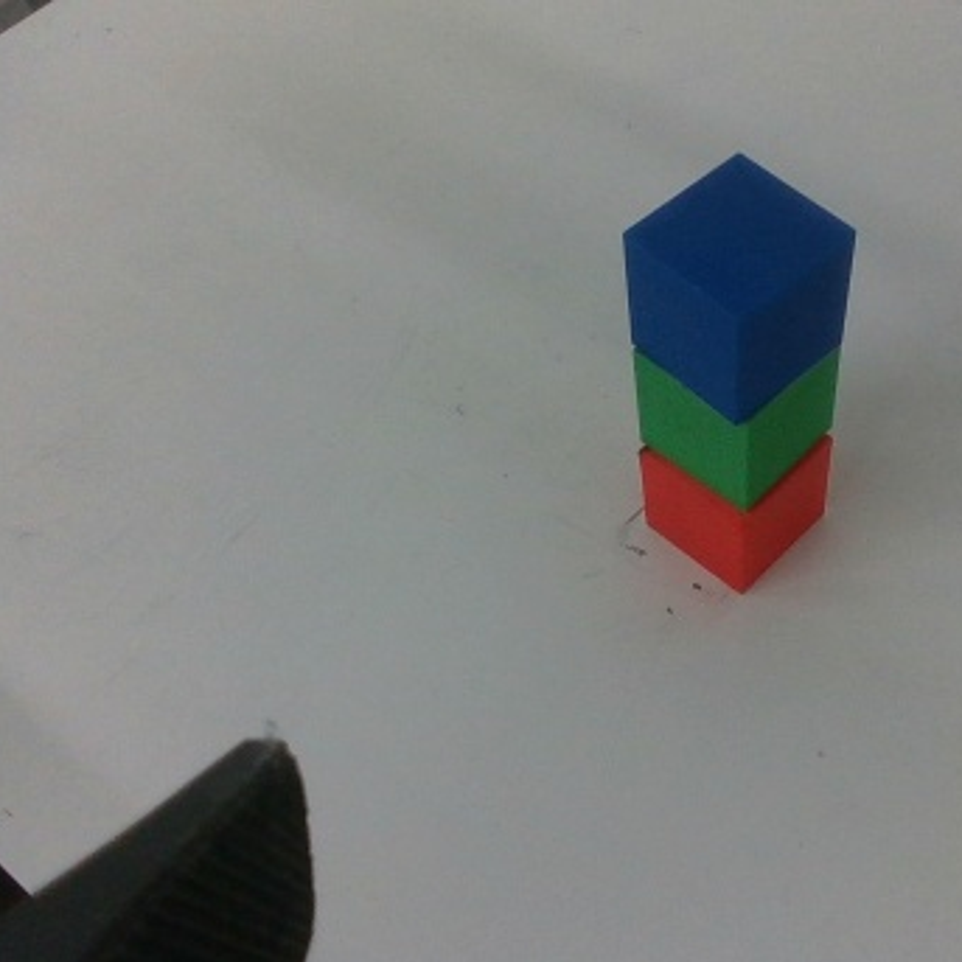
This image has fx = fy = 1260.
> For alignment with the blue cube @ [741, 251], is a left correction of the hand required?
No.
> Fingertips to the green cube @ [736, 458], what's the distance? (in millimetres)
304mm.
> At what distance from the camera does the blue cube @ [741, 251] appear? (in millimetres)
364mm.
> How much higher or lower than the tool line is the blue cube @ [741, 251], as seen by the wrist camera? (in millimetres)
16mm up.
